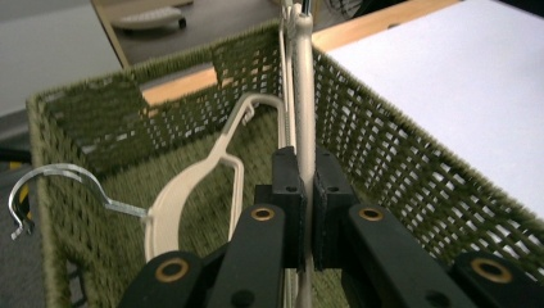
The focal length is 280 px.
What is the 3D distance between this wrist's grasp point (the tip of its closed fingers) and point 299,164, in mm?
23

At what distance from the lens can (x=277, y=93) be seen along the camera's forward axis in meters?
0.390

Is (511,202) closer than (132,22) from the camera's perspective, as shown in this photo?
Yes

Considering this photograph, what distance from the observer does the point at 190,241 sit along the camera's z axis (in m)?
0.274

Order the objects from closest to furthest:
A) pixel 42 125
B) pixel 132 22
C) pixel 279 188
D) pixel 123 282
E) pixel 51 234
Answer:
pixel 279 188
pixel 51 234
pixel 42 125
pixel 123 282
pixel 132 22

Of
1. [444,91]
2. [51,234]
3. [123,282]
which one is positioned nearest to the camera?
[51,234]

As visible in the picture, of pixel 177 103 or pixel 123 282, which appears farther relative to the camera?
pixel 177 103

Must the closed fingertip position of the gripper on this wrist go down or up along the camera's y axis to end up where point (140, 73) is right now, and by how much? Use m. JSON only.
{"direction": "up", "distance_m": 0.085}

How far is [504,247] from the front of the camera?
0.617 feet

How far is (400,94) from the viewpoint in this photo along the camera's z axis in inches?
16.68

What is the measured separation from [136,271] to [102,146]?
136 mm

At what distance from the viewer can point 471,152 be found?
35.2 cm

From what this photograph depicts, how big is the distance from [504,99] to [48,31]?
140.5 centimetres

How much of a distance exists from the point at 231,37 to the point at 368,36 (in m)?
0.341

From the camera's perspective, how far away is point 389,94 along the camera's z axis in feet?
1.389

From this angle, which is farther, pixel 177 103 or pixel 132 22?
pixel 132 22

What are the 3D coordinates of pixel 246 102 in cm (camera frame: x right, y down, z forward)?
(-3.1, -6.3, 33.7)

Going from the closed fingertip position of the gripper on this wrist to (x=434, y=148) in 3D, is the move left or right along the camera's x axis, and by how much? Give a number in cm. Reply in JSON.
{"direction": "right", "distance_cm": 10.9}

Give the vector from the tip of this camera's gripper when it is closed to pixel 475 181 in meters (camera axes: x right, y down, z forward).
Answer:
(0.126, 0.011, 0.071)

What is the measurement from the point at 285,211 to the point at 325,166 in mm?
23

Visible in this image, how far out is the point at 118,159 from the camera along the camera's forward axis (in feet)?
1.046

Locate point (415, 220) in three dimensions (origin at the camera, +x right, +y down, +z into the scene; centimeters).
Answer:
(13.1, 6.1, 25.4)

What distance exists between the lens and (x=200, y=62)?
0.293 meters

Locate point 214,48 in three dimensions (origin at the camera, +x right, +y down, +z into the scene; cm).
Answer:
(-6.1, -11.2, 29.3)

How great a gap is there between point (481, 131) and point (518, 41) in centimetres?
29.5

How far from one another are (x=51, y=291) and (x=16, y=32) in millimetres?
1273

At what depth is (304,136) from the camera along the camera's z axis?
0.288ft
